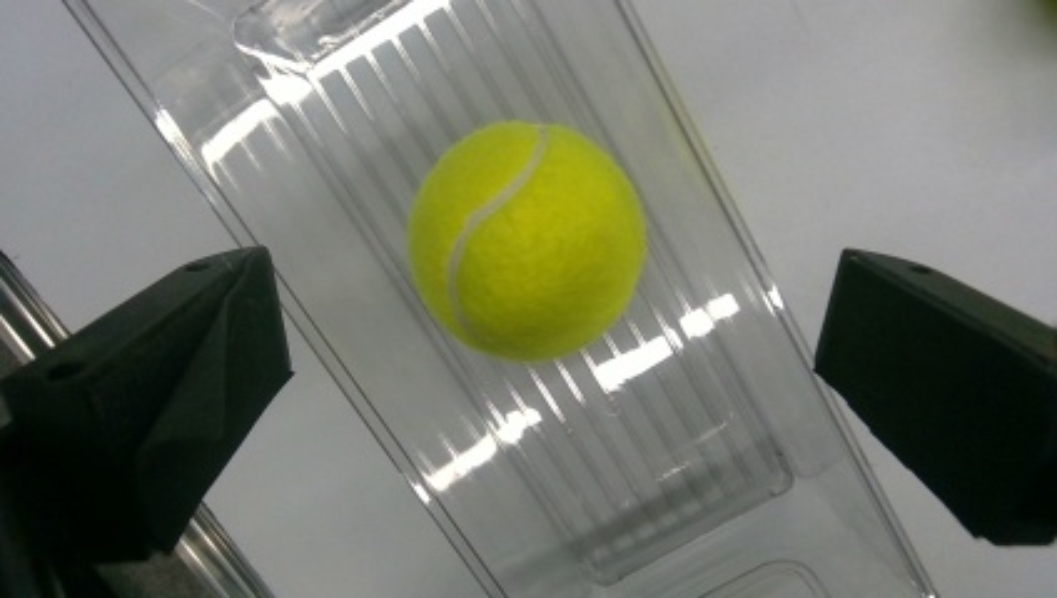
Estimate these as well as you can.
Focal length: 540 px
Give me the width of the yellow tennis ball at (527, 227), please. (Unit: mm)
That'd be about 61mm.
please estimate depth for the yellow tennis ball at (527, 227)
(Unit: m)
That's 0.126m.
